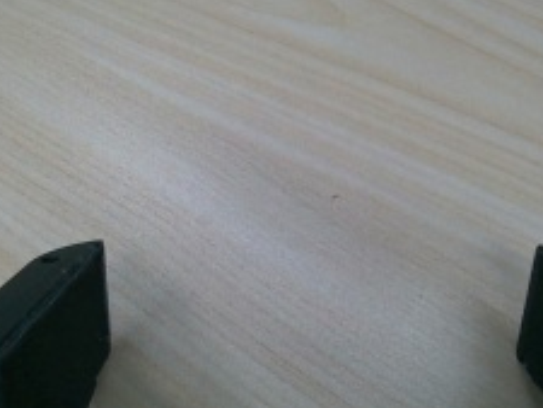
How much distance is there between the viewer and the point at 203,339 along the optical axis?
102 millimetres

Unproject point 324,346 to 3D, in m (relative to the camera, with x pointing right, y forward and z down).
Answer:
(0.010, 0.102, 0.028)

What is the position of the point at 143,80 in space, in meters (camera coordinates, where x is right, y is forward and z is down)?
(-0.034, 0.138, -0.032)

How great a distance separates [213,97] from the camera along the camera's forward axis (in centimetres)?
13.5

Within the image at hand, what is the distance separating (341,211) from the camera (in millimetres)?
118

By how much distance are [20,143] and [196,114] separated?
43 millimetres

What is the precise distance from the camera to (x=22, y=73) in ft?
0.456

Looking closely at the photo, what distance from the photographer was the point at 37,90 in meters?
0.136

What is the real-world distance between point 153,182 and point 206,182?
0.012 m

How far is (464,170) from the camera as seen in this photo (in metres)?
0.125

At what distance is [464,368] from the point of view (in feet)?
0.329

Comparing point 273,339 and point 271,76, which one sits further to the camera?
point 271,76

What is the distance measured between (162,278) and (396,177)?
58mm

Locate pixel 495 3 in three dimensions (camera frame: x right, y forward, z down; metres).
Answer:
(0.065, 0.157, -0.058)

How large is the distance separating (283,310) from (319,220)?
0.074 feet

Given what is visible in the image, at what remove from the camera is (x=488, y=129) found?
5.19 inches

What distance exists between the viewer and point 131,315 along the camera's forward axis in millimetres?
105

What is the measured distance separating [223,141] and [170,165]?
0.56 inches

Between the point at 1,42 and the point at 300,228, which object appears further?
the point at 1,42

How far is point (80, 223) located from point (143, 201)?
15mm

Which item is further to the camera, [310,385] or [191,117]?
[191,117]
